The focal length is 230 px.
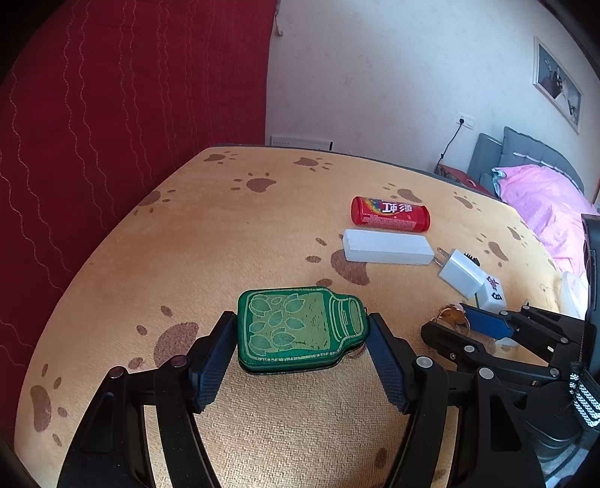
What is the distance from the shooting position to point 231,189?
0.288 m

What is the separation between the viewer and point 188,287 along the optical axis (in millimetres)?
168

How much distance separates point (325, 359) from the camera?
97 mm

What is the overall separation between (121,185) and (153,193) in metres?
0.056

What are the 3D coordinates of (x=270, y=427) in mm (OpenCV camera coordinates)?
(-17, 96, 103)

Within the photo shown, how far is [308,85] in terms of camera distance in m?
1.154

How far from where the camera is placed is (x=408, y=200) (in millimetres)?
309

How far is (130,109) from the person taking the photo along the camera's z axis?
0.670ft

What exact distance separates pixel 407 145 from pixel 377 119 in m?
0.278

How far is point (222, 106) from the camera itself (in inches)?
21.52

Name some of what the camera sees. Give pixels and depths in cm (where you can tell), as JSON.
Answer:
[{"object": "ring", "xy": [452, 313]}, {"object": "green jar-shaped keychain tin", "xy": [300, 326], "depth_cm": 10.5}, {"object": "pink-covered bed", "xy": [543, 198]}]

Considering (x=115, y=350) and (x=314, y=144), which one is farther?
(x=314, y=144)

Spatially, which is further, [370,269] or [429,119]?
[429,119]

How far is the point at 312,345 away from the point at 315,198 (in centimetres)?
21.6

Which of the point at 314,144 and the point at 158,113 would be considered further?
the point at 314,144

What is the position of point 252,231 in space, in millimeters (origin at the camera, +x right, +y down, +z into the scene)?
(-47, -24, 225)

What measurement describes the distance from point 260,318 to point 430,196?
35.4 centimetres

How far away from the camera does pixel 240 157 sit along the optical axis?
0.377 meters
